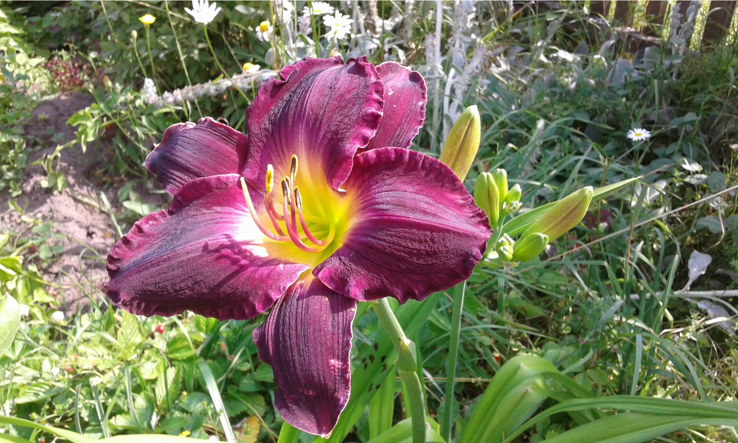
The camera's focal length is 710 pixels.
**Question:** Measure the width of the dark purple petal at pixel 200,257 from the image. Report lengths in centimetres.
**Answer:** approximately 5.3 cm

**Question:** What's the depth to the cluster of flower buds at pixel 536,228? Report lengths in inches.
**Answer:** approximately 12.6 in

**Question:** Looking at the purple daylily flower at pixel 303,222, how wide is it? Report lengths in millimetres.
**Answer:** approximately 135 mm

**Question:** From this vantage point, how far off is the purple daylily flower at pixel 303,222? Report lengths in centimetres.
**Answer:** approximately 27.1 cm

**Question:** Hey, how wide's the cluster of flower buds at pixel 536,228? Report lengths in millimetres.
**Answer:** approximately 46 mm

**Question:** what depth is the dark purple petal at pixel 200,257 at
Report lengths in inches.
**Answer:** approximately 10.8 in

